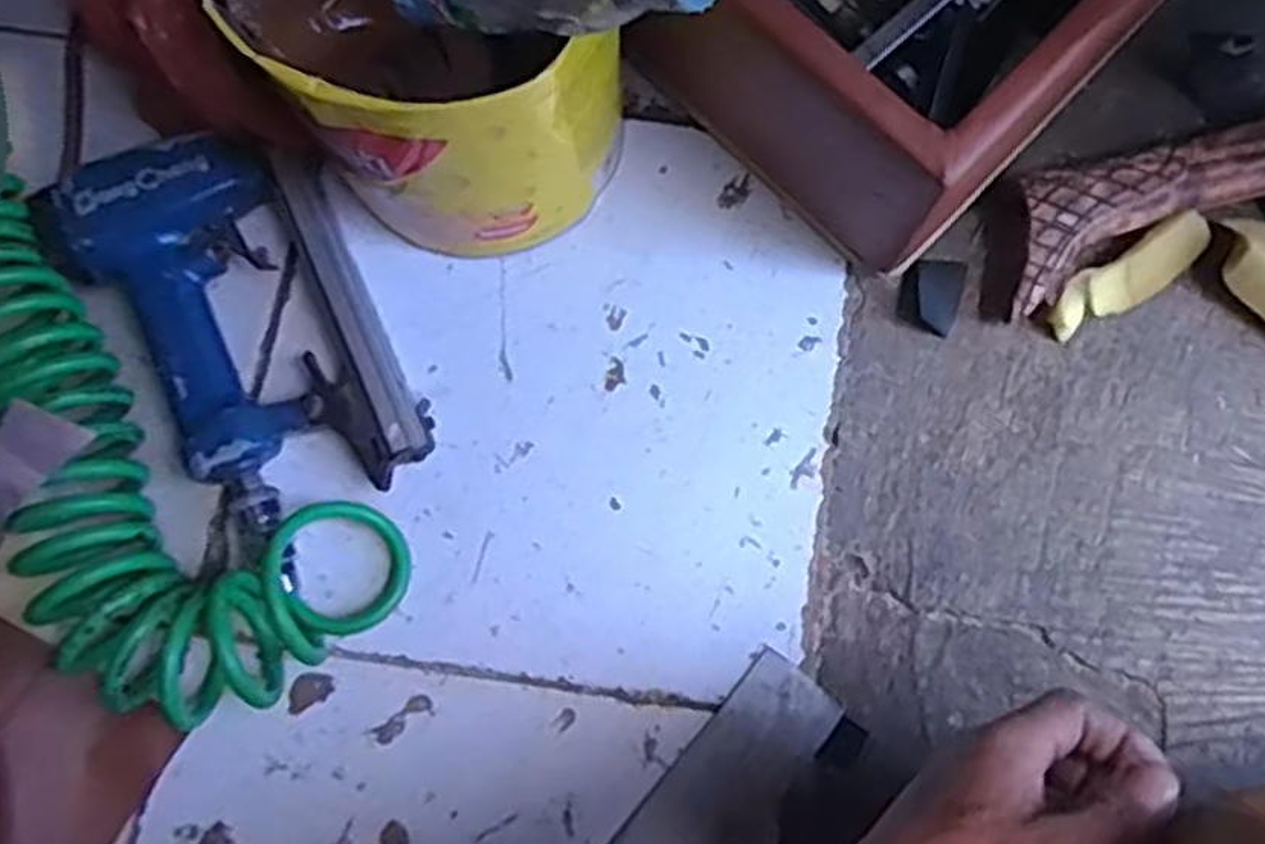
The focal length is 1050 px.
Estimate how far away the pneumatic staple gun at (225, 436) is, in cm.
52.4
